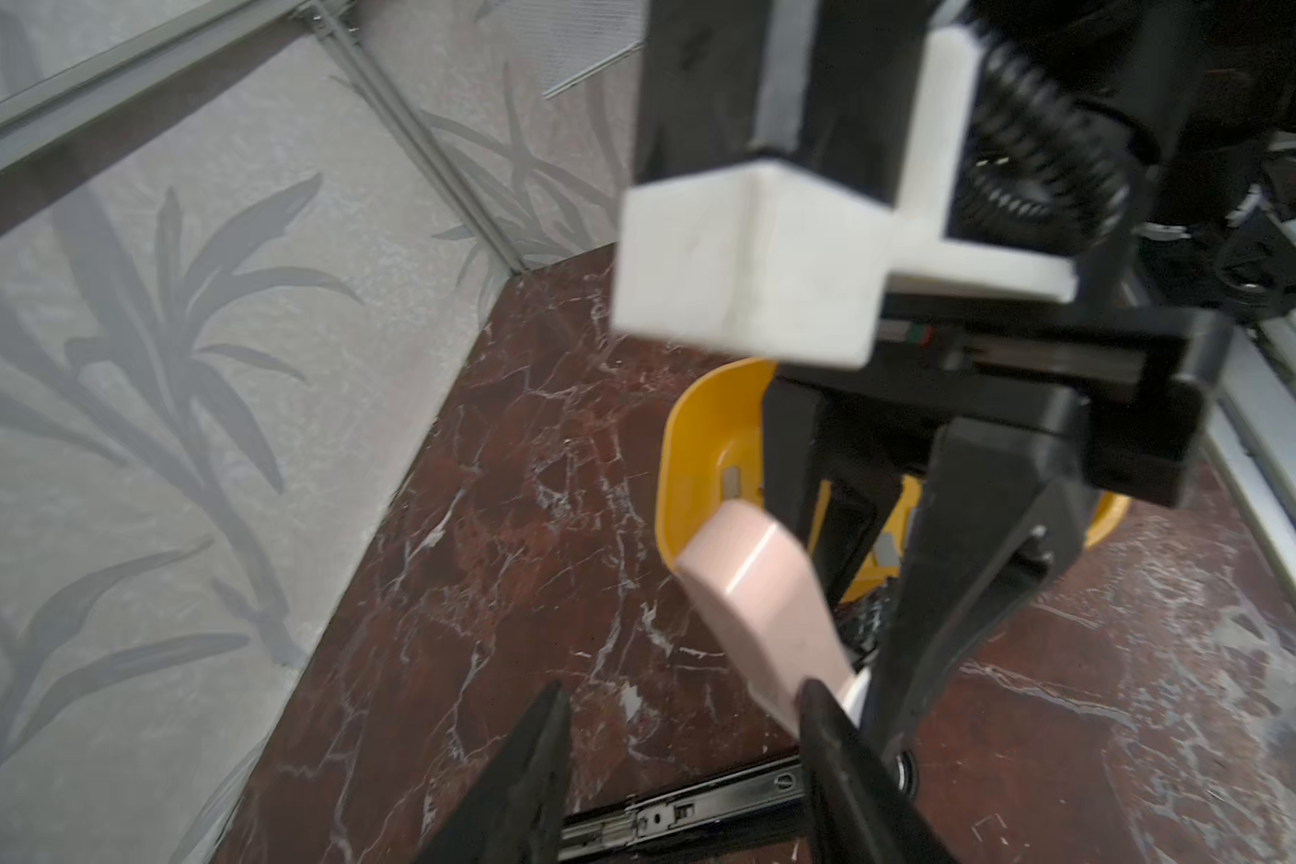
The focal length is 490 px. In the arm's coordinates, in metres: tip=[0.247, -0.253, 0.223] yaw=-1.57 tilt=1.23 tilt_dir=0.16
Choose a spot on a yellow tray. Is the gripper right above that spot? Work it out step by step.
Yellow tray: at (711, 442)
Spot straight below the gripper: (862, 818)
Offset right in the image ≈ -0.056 m
Offset up in the image ≈ 0.227 m
Image right, in the arm's axes = (cos(yaw), sin(yaw)) = (cos(-1.57), sin(-1.57)) = (0.001, -1.000)
Image up, in the arm's axes = (-sin(yaw), cos(yaw)) = (1.000, 0.001)
Move = offset right × image right + offset up × image up = -0.056 × (0.001, -1.000) + 0.227 × (1.000, 0.001) = (0.227, 0.056) m
New position = tip + move = (0.247, -0.253) + (0.227, 0.056) = (0.474, -0.197) m
Length of the move = √(0.227² + 0.056²) = 0.234 m
Lined up (within 0.02 m)? 0.234 ≥ 0.02, so no
